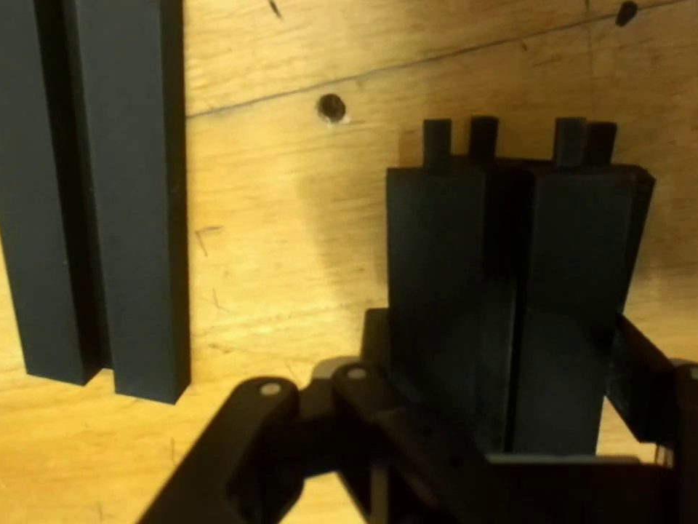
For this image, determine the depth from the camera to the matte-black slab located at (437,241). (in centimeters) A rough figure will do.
14 cm
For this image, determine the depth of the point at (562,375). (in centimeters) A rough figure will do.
15 cm
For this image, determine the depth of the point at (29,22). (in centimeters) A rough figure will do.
17 cm
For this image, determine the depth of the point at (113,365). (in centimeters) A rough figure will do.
22 cm
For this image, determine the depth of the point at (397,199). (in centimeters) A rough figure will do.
14 cm
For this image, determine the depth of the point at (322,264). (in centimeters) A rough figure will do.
20 cm
